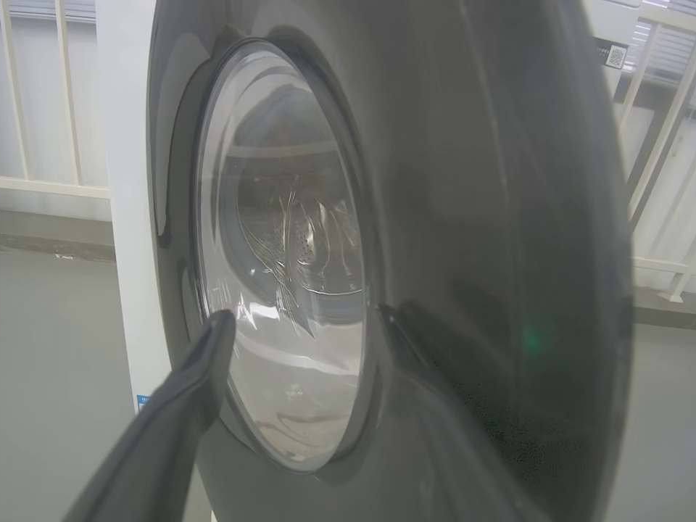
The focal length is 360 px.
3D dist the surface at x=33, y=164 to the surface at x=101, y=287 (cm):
60
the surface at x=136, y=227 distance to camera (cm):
44
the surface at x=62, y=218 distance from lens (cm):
139
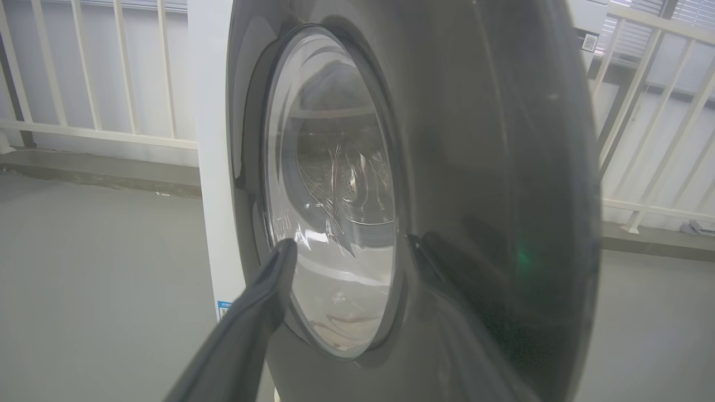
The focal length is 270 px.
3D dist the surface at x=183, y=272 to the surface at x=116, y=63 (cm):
108
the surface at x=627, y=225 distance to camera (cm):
148
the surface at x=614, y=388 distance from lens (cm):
66
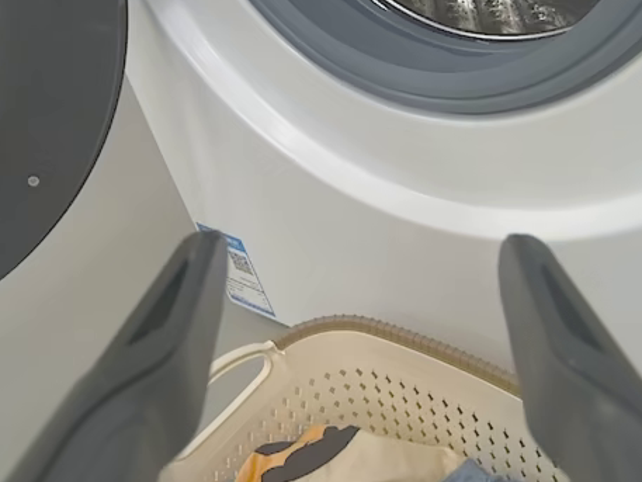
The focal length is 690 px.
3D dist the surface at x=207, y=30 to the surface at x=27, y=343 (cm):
50
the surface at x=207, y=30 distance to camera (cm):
51
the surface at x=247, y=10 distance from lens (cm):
47
